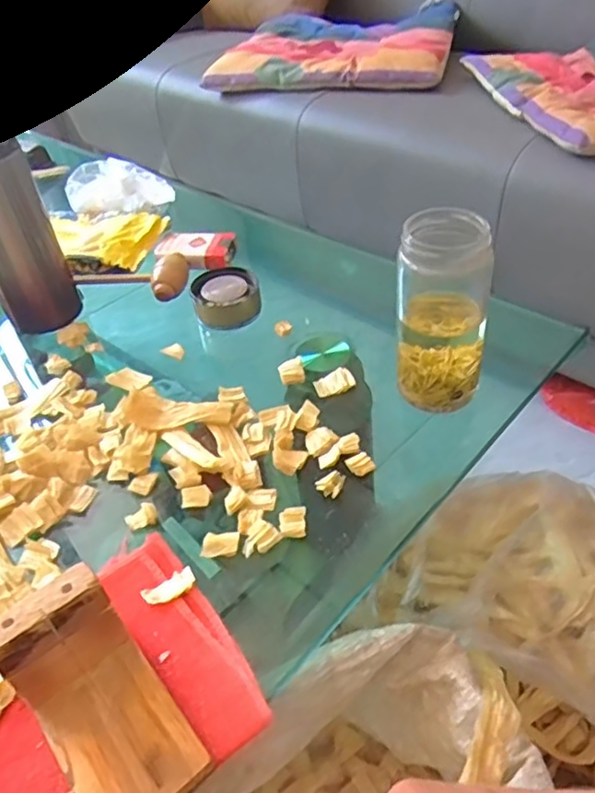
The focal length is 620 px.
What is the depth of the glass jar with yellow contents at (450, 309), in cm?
48.5
